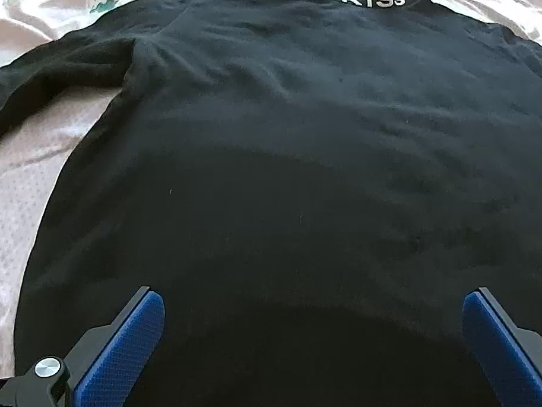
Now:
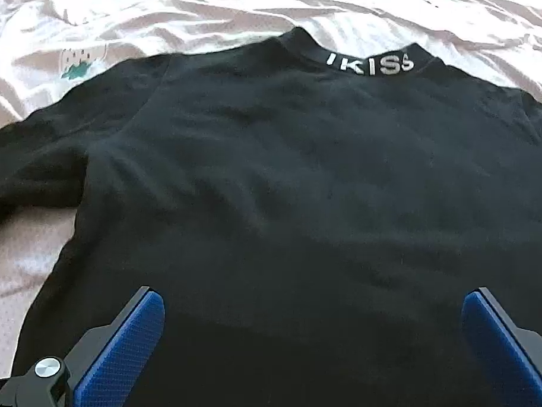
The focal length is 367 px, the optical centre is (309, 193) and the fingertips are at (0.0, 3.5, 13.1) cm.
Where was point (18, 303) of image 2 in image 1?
[55, 163]
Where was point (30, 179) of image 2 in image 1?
[76, 62]
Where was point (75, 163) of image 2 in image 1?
[121, 48]
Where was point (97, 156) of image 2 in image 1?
[141, 44]
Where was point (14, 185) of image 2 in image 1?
[61, 66]
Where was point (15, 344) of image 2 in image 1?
[47, 198]
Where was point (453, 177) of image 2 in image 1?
[444, 75]
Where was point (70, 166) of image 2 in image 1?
[116, 52]
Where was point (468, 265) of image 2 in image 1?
[463, 131]
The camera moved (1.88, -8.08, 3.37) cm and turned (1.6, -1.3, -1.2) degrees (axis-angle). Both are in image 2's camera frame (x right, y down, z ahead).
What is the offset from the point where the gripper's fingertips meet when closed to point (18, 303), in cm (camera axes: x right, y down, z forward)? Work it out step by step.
Match in image 1: (55, 163)
Lens distortion: too large to triangulate
Estimated depth ≈ 15.7 cm
Right of the camera ≈ -17.0 cm
Down from the camera ≈ 6.4 cm
From the fingertips = (right, down, depth) − fingertips = (-17.0, 6.4, 15.7) − (0.0, 3.5, 13.1) = (-17.0, 2.9, 2.6) cm
Is that point where the fingertips would close? no
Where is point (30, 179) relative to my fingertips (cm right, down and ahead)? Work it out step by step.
Match in image 1: (76, 62)
Lens distortion: too large to triangulate
Estimated depth ≈ 18.2 cm
Right of the camera ≈ -17.6 cm
Down from the camera ≈ -0.8 cm
From the fingertips = (right, down, depth) − fingertips = (-17.6, -0.8, 18.2) − (0.0, 3.5, 13.1) = (-17.6, -4.3, 5.1) cm
Is that point where the fingertips would close? no
